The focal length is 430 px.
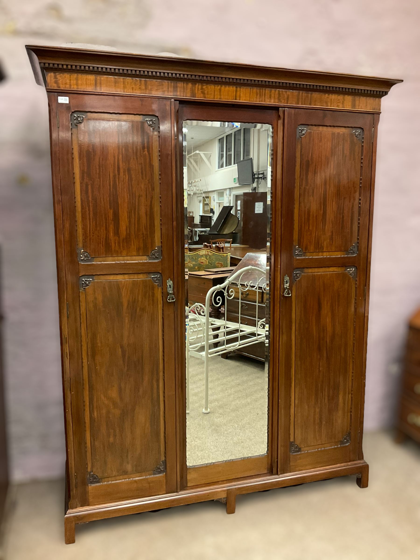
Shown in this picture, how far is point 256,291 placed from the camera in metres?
2.11

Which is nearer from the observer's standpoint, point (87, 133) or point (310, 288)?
point (87, 133)

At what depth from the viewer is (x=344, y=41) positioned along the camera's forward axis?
2.62m

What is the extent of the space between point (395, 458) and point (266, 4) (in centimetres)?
281

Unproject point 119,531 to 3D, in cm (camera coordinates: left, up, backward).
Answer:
(42, -118, -202)

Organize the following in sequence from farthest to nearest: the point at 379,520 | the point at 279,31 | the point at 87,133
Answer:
the point at 279,31 → the point at 379,520 → the point at 87,133

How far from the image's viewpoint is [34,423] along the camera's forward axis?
2410mm

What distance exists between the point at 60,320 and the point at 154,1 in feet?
5.82

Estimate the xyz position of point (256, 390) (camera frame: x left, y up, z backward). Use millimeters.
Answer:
(-229, -551, -2137)

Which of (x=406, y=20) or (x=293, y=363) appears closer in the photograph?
(x=293, y=363)

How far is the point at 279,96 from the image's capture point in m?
1.96

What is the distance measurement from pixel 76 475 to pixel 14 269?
3.60 ft

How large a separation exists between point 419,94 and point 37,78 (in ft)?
7.51

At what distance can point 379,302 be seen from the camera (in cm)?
288

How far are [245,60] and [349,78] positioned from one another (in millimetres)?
732

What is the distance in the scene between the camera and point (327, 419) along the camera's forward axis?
223 centimetres

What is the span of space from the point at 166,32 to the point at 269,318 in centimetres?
165

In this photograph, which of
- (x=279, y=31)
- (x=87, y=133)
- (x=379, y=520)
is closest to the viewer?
(x=87, y=133)

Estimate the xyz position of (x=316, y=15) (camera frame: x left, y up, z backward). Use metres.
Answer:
(-0.63, 1.57, -2.56)

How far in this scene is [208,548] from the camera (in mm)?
1901

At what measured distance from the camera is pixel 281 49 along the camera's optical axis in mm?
2537

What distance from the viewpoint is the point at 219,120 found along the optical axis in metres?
1.92

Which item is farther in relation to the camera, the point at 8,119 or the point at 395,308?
the point at 395,308
